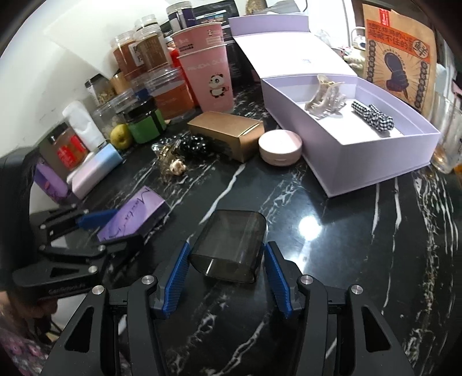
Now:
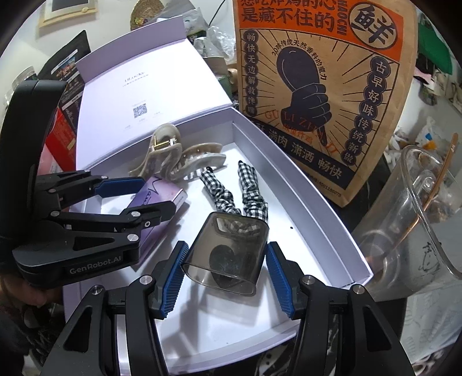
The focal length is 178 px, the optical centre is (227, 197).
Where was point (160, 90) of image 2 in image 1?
[313, 55]
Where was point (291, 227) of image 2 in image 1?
[400, 133]
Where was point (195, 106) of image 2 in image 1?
[339, 70]
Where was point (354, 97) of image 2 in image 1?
[416, 77]
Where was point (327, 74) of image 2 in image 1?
[406, 66]
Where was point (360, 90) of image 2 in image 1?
[418, 74]
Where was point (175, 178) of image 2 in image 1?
[333, 102]
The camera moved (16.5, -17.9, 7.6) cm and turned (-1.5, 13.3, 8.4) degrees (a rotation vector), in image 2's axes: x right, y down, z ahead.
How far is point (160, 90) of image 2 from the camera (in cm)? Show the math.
In image 1: (313, 55)
Lens distortion: too large to triangulate
Depth ≈ 19.8 cm
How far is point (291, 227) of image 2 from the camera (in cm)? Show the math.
In image 1: (400, 133)
Lens distortion: too large to triangulate
Depth ≈ 15.7 cm
